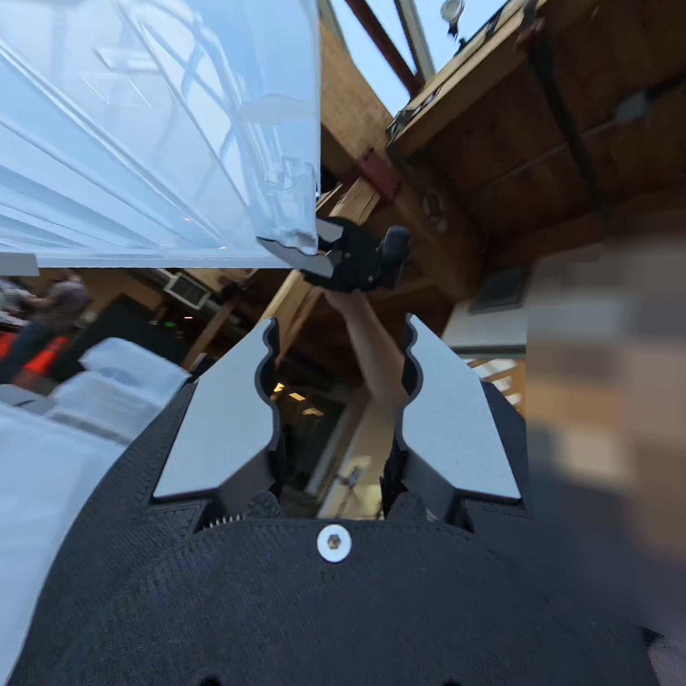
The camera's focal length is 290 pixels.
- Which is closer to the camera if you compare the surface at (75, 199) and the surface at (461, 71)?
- the surface at (75, 199)
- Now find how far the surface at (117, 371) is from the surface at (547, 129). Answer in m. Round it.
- 2.6 m
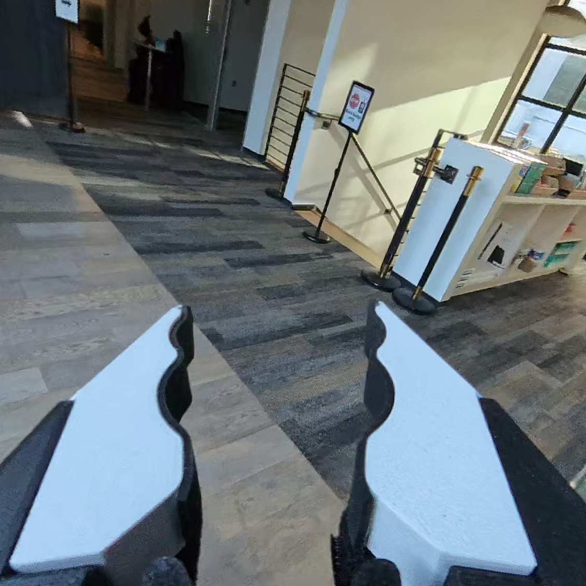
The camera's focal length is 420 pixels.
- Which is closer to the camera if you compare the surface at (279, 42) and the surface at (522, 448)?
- the surface at (522, 448)
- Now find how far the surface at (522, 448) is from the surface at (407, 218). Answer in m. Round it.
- 3.1 m
